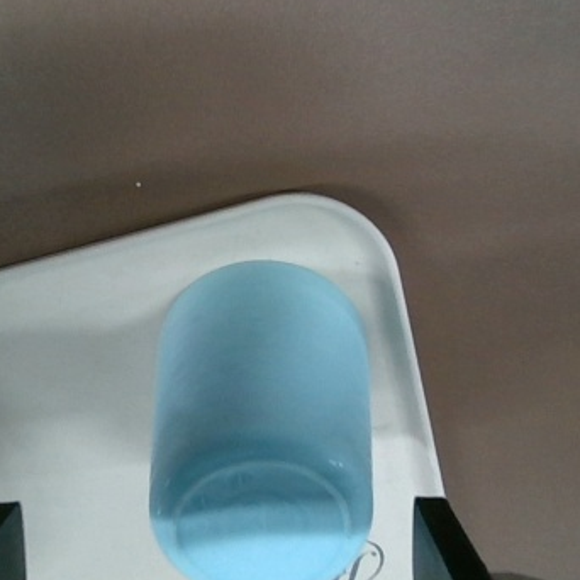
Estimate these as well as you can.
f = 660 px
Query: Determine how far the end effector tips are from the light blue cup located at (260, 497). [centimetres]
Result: The fingertips are 2.6 centimetres from the light blue cup located at (260, 497).
